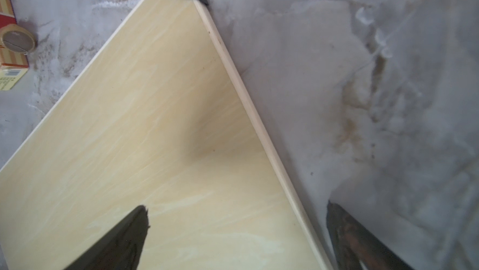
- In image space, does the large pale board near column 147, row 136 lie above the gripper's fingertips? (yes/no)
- Yes.
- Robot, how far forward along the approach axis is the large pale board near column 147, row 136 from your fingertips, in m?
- About 0.054 metres.
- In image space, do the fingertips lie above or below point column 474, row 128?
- Below.
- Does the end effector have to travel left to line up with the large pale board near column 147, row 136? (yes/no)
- Yes.
